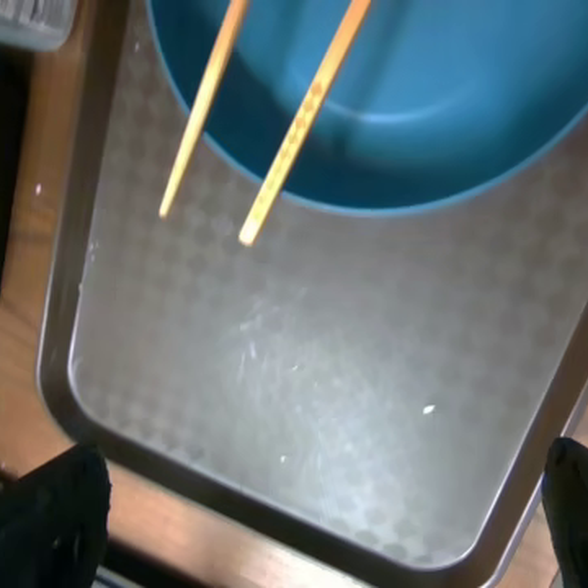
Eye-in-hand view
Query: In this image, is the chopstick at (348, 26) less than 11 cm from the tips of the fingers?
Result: no
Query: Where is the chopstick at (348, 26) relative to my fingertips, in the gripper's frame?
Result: 1.2 cm right, 7.9 cm up and 15.5 cm forward
